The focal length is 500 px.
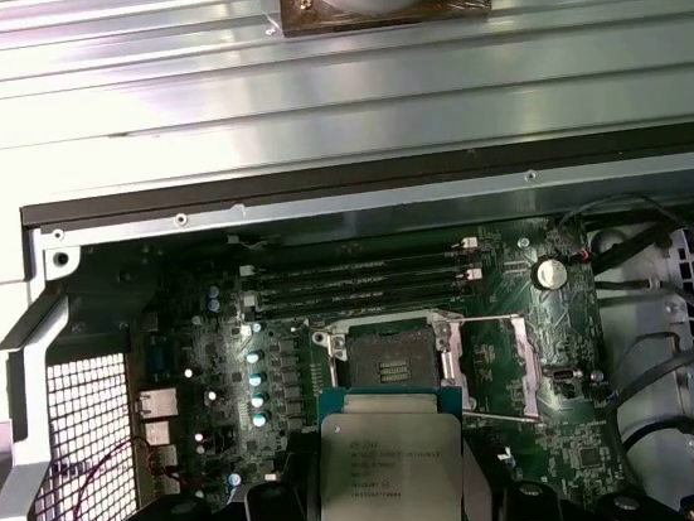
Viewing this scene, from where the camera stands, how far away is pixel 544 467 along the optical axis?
0.324 m

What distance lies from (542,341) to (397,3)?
0.860ft

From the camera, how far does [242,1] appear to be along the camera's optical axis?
38.9 cm

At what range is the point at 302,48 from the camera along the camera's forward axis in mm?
383

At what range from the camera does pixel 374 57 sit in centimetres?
37.9

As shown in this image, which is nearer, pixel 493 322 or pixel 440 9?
pixel 493 322

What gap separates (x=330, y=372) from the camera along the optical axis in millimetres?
335

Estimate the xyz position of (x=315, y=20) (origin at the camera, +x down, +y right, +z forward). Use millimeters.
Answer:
(-181, -24, 374)

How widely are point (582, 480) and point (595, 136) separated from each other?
24.0cm

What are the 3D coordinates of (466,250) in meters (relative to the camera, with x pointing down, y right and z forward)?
(-0.007, 0.080, 0.330)

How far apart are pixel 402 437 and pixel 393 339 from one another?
0.185 meters

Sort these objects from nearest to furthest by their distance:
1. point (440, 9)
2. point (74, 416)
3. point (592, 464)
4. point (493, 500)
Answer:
point (493, 500) < point (74, 416) < point (592, 464) < point (440, 9)

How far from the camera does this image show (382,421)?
0.150 metres

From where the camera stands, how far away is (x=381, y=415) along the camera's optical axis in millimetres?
149

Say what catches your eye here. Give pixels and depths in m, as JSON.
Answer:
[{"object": "silvery square cpu", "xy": [389, 467], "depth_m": 0.147}, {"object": "green board", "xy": [212, 329], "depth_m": 0.343}]

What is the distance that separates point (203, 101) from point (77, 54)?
10.8 centimetres

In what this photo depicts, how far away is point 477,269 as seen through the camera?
0.320 metres

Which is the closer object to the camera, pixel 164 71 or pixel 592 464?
pixel 592 464
